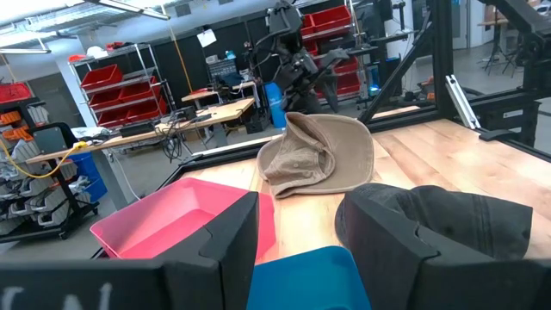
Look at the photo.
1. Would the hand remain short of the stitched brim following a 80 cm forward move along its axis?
no
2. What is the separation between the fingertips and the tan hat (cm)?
around 43.2 cm
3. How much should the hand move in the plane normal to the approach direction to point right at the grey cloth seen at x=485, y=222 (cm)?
right 21.2 cm / down 11.1 cm
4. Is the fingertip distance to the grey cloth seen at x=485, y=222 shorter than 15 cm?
no
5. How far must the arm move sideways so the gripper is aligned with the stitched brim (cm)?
right 12.8 cm
